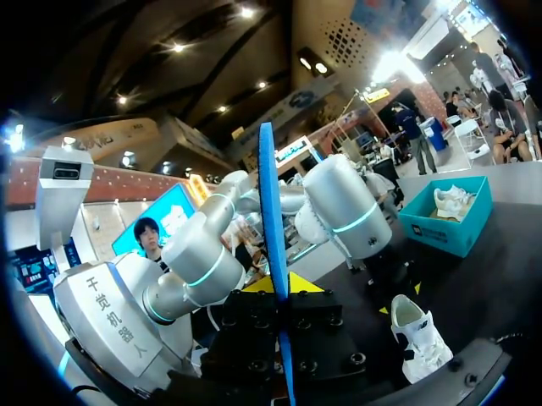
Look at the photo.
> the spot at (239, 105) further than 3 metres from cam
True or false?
true
